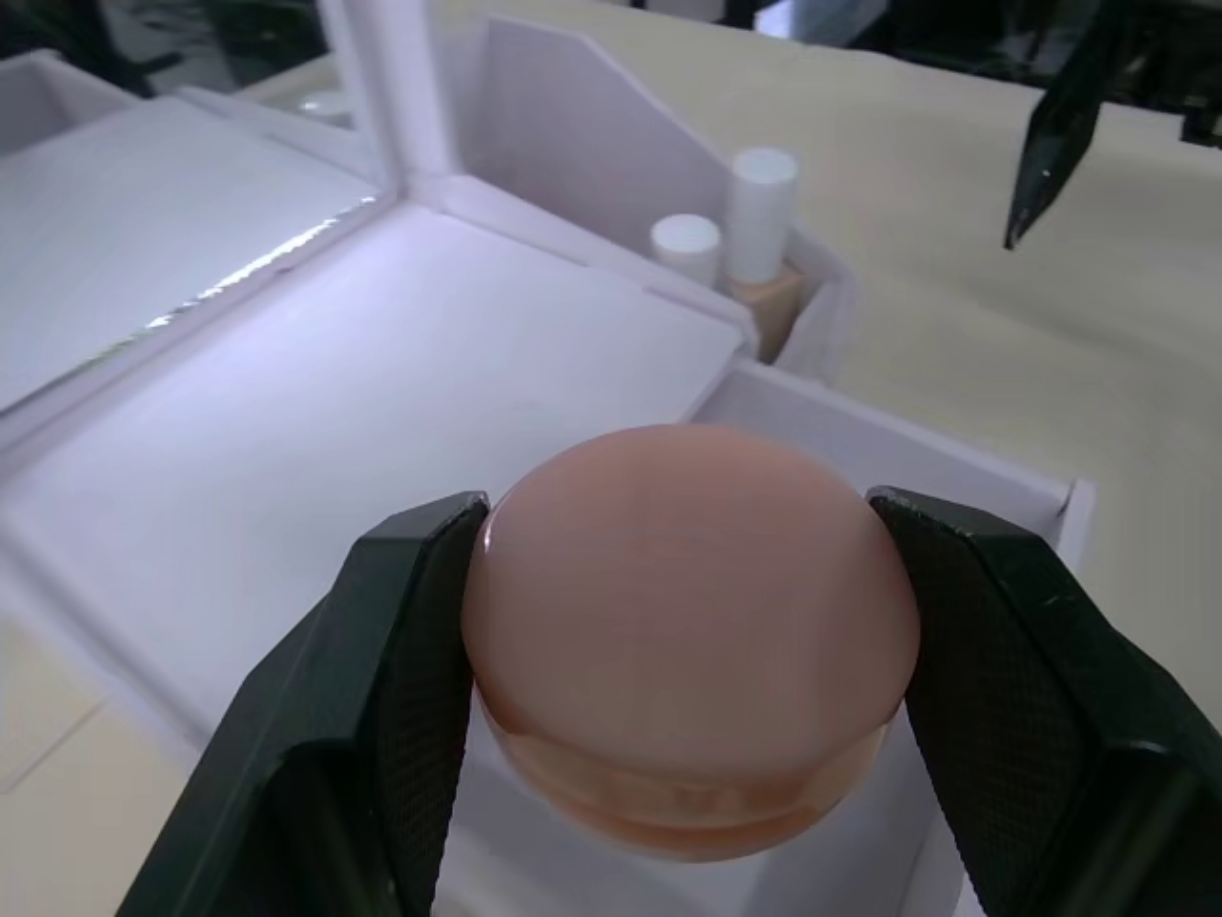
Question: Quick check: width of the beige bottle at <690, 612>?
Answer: Somewhere near 2.0 in.

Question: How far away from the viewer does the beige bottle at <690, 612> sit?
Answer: Around 3.3 in.

